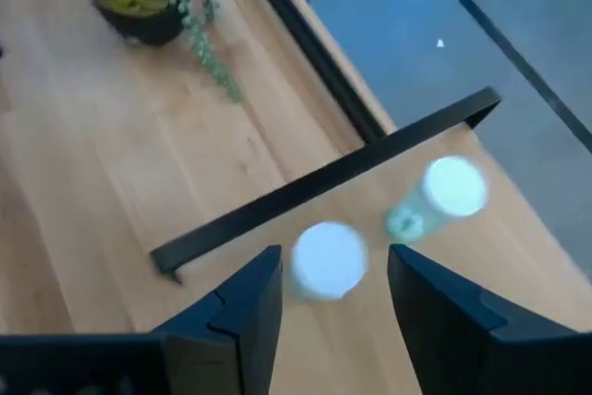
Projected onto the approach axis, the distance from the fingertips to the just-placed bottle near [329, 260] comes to 1.7 cm.
